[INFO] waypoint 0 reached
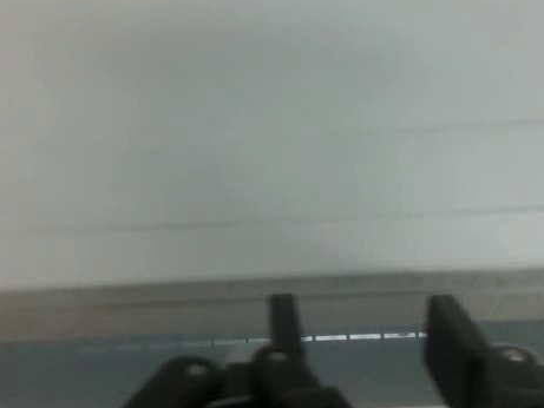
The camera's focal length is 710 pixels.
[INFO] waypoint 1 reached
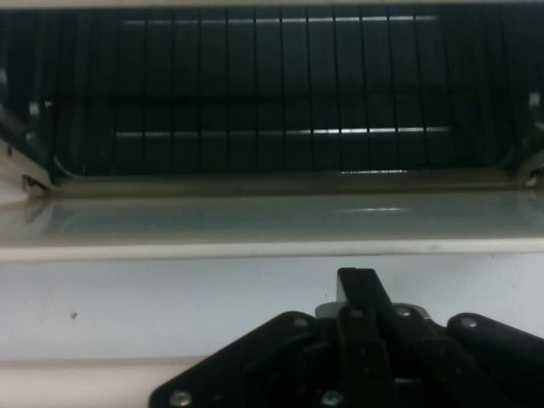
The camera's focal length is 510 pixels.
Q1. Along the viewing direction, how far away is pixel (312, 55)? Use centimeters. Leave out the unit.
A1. 46.8

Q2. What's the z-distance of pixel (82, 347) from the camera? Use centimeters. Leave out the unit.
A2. 42.4

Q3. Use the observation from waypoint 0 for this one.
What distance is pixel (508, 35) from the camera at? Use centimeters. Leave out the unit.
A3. 26.1

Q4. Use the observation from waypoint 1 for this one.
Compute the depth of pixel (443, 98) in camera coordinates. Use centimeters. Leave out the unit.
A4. 45.4

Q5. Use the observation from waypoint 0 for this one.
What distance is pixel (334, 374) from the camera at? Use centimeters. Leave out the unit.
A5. 51.3

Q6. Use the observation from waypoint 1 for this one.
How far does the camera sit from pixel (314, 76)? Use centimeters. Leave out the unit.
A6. 46.4

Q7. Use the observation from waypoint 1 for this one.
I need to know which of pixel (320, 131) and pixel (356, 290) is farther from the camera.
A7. pixel (320, 131)

